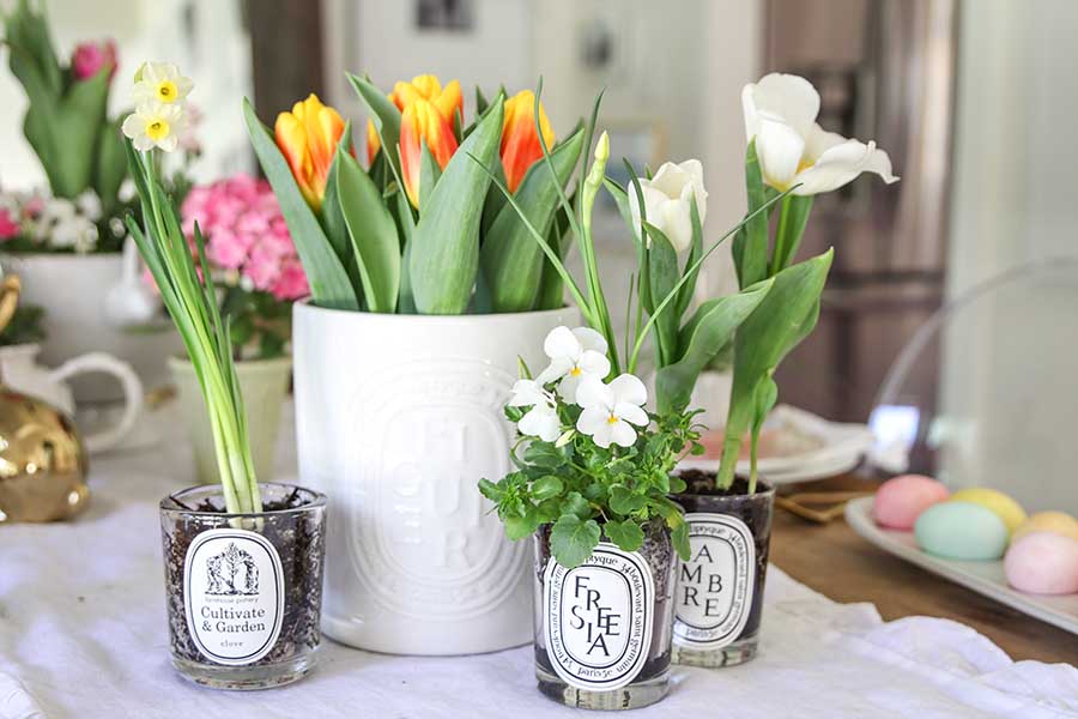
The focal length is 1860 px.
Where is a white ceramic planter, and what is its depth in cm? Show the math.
Location: (416, 473)
Edge pixels: (399, 315), (432, 653)
Size in the image = sqrt((432 - 399)**2 + (653 - 315)**2) = 340 px
Real size ~ 17.4 cm
Depth = focal length * real size / size in the image = 1860 * 17.4 / 340 = 95.2 cm
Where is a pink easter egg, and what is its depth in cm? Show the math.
Location: (906, 500)
Edge pixels: (872, 515), (942, 484)
Size in the image = sqrt((942 - 872)**2 + (515 - 484)**2) = 77 px
Real size ~ 4.7 cm
Depth = focal length * real size / size in the image = 1860 * 4.7 / 77 = 113.5 cm
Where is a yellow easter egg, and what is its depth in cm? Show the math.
Location: (993, 505)
Edge pixels: (960, 489), (1024, 518)
Size in the image = sqrt((1024 - 960)**2 + (518 - 489)**2) = 70 px
Real size ~ 4.3 cm
Depth = focal length * real size / size in the image = 1860 * 4.3 / 70 = 114.3 cm
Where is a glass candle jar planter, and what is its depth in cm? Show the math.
Location: (244, 585)
Edge pixels: (242, 688), (261, 484)
Size in the image = sqrt((261 - 242)**2 + (688 - 484)**2) = 205 px
Real size ~ 9.9 cm
Depth = focal length * real size / size in the image = 1860 * 9.9 / 205 = 89.8 cm
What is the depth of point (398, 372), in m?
0.94
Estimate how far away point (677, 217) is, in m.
0.90
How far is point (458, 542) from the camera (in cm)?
95.0
